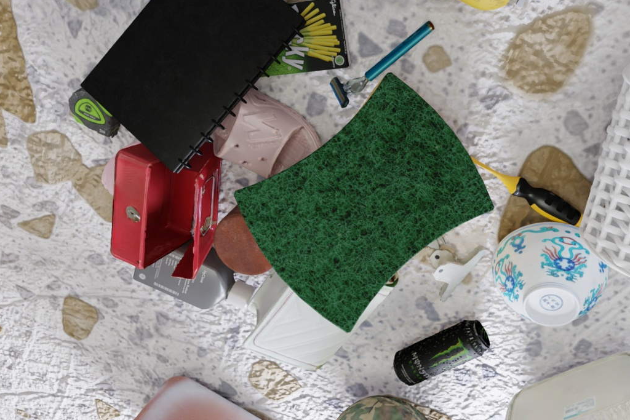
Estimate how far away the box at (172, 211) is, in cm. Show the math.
Edge pixels: (139, 142), (139, 268)
Actual size across the line of sight ~ 16.6 cm
Apparent size = 268 - 142 = 126 px
Focal length ~ 560 px
Distance from the camera = focal length * actual size / apparent size = 560 * 16.6 / 126 = 73.8 cm
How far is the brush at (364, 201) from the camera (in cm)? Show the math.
Edge pixels: (275, 273), (454, 133)
Actual size across the line of sight ~ 26.2 cm
Apparent size = sqrt((454 - 275)**2 + (273 - 133)**2) = 227 px
Distance from the camera = focal length * actual size / apparent size = 560 * 26.2 / 227 = 64.6 cm
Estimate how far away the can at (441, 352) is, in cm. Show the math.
Edge pixels: (396, 374), (486, 332)
Actual size across the line of sight ~ 14.0 cm
Apparent size = sqrt((486 - 396)**2 + (374 - 332)**2) = 99 px
Distance from the camera = focal length * actual size / apparent size = 560 * 14.0 / 99 = 79.2 cm
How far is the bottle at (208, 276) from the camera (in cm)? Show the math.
Edge pixels: (151, 264), (247, 306)
Actual size across the line of sight ~ 15.5 cm
Apparent size = sqrt((247 - 151)**2 + (306 - 264)**2) = 105 px
Distance from the camera = focal length * actual size / apparent size = 560 * 15.5 / 105 = 82.7 cm
